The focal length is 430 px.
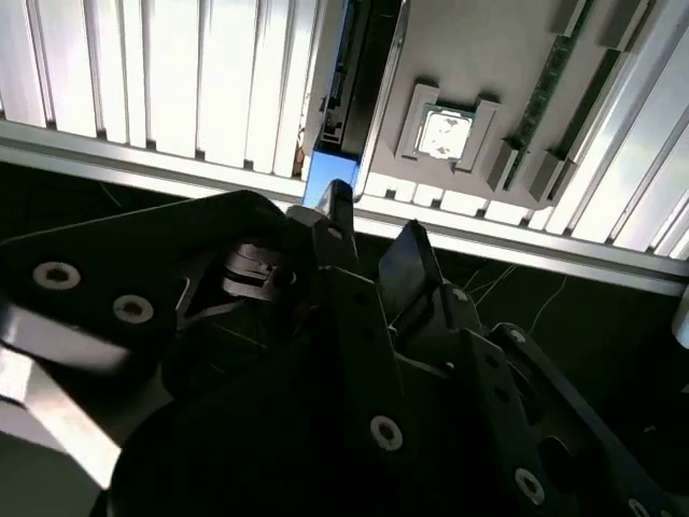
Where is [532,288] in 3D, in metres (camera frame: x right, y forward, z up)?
(0.640, 1.435, -0.106)

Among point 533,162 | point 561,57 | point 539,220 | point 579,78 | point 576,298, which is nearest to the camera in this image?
point 561,57

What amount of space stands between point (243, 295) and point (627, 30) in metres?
0.30

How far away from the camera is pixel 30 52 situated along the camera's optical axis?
31.1 cm

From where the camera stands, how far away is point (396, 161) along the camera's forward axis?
0.33 metres

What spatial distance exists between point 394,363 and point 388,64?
126 millimetres

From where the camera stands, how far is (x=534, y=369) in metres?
0.11

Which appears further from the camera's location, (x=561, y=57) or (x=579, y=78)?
(x=579, y=78)

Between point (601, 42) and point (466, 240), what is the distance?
173 mm

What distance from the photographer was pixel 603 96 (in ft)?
0.99

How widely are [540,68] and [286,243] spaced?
0.900ft

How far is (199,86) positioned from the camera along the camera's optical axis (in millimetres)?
319

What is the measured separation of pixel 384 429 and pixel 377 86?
13.8cm

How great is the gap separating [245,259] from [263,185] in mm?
266

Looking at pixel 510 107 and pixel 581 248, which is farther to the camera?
pixel 581 248

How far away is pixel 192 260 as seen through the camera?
8.7 centimetres

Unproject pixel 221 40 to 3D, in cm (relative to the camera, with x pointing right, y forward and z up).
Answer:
(-8.7, 30.2, 15.5)

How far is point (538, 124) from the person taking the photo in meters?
0.29

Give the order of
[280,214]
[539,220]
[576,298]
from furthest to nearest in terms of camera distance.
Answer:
[576,298] → [539,220] → [280,214]

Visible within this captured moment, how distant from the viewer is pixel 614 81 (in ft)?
0.98

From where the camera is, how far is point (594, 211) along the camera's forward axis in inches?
14.12

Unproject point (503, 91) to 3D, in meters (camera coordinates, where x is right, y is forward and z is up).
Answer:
(0.116, 0.305, 0.120)

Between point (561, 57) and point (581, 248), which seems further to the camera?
point (581, 248)
